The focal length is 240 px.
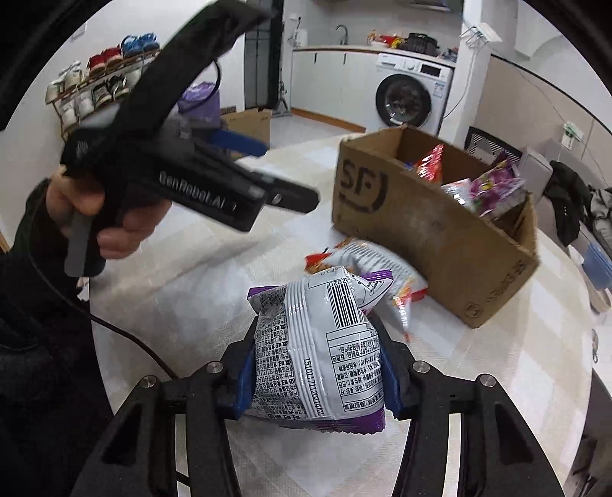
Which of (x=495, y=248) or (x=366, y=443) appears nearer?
(x=366, y=443)

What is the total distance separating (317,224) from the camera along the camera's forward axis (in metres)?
0.285

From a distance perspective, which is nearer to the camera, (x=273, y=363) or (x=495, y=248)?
(x=273, y=363)

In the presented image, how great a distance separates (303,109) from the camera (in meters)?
2.879

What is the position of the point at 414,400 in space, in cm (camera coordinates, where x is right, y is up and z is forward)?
(3.4, -4.7, 6.6)

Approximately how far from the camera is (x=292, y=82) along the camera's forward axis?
268.2 centimetres

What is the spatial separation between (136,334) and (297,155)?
0.416m

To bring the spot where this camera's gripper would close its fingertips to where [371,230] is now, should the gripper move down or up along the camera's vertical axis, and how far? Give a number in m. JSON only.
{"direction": "up", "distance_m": 0.073}

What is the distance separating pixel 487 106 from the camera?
1693 millimetres

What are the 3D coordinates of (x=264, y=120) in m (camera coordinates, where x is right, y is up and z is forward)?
(-0.437, 1.218, 1.680)

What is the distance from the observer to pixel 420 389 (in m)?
0.069

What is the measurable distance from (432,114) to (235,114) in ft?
5.420

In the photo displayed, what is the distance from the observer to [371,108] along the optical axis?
82.08 inches

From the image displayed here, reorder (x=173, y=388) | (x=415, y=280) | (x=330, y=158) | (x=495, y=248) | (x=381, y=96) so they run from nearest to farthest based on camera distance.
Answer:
(x=173, y=388) < (x=495, y=248) < (x=415, y=280) < (x=330, y=158) < (x=381, y=96)

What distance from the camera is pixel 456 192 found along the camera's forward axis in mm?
205

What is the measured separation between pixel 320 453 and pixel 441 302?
0.183m

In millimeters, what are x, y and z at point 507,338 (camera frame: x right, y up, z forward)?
(210, -82, 186)

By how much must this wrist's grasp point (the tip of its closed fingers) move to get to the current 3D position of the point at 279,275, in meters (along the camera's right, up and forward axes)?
(-0.037, 0.026, 0.098)

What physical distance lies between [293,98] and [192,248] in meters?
3.611

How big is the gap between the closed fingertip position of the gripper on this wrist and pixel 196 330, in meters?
0.118

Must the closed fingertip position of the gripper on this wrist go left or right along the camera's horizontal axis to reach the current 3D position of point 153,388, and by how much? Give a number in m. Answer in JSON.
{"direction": "left", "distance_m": 0.060}

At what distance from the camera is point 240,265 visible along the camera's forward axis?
0.759ft

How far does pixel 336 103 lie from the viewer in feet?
7.973

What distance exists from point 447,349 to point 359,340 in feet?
0.475

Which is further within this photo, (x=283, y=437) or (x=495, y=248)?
(x=495, y=248)

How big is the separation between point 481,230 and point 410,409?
0.530 ft

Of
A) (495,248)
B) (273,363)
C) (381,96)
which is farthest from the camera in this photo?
(381,96)
